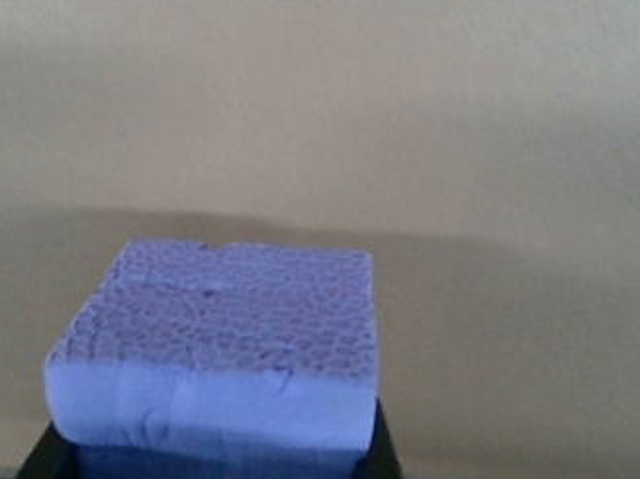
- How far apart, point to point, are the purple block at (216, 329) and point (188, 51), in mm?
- 106 mm
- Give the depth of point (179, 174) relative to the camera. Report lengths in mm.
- 232 mm
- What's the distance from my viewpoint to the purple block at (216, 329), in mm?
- 148 mm
